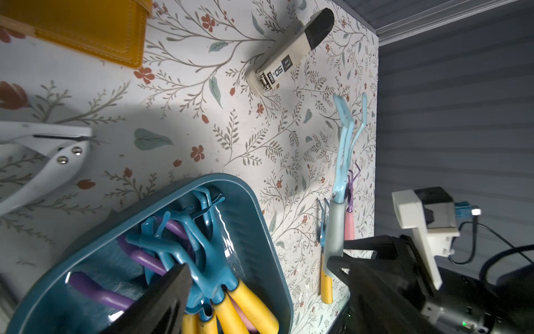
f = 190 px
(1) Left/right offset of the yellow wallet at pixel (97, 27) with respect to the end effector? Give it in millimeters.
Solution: 115 mm left
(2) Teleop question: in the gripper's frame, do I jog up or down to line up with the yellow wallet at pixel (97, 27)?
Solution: up
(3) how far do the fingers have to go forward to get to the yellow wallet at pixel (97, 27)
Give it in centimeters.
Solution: 9.1 cm
